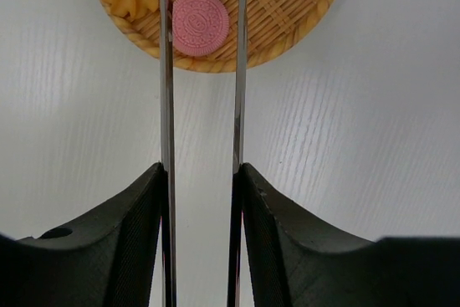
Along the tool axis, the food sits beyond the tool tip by 116 mm.
